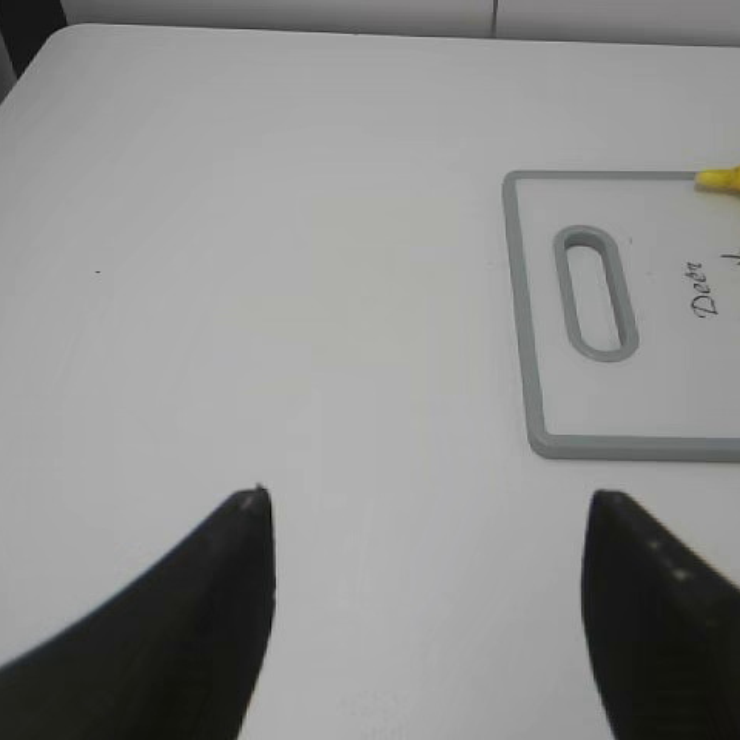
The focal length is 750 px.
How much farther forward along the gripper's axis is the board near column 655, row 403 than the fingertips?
about 271 millimetres
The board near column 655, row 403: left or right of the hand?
right
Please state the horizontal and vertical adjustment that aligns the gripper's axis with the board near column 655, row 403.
right: 126 millimetres; down: 97 millimetres
